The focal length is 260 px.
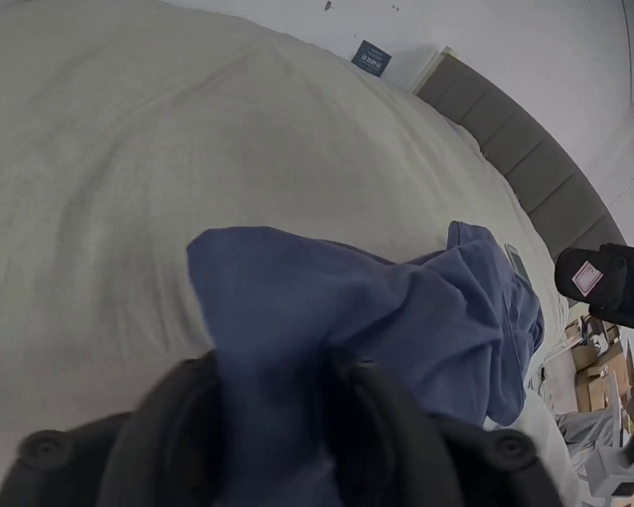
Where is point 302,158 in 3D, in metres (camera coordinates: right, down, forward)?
(-0.012, -0.086, 0.225)

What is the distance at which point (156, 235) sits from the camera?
11.8cm

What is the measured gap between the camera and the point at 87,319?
3.14 inches

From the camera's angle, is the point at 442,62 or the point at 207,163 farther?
the point at 442,62

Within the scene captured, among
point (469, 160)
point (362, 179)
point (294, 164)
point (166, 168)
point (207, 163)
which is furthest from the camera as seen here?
point (469, 160)

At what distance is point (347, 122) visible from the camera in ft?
1.10

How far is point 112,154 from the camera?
12.3 cm

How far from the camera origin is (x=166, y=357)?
3.67 inches

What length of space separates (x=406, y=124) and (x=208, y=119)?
473mm

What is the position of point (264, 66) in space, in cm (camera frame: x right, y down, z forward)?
(-7.1, -28.9, 32.9)

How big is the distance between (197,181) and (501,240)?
22.34 inches

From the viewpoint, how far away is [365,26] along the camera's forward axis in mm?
828

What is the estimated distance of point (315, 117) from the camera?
0.29 metres

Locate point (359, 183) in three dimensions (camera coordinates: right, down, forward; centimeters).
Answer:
(4.3, -6.9, 25.4)

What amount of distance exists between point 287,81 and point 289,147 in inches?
7.27

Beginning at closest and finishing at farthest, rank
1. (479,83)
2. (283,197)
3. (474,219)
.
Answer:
(283,197)
(474,219)
(479,83)

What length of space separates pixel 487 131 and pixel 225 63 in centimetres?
95.9

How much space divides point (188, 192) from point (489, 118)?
3.609ft

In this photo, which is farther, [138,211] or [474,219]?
[474,219]

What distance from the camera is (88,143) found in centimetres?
11.5

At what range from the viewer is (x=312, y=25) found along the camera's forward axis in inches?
30.68

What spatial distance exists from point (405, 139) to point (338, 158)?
249mm

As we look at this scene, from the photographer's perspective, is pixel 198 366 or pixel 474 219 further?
pixel 474 219
